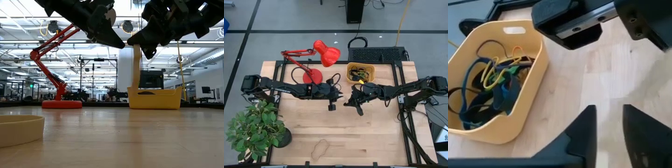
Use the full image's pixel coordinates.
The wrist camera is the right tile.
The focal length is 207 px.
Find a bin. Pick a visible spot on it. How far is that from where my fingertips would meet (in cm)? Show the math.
Where the fingertips would meet: at (608, 111), depth ≈ 11.0 cm
Bin: at (520, 101), depth ≈ 29.1 cm
Forward = object depth - fingertip depth = 29.1 - 11.0 = 18.1 cm
Right of the fingertips ≈ -10.6 cm
Down from the fingertips ≈ 1.9 cm
Total distance = √(forward² + right² + down²) = √(18.1² + (-10.6)² + 1.9²) = 21.1 cm
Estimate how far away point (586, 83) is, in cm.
33.6
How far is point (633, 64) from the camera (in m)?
0.337
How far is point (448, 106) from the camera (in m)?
0.307
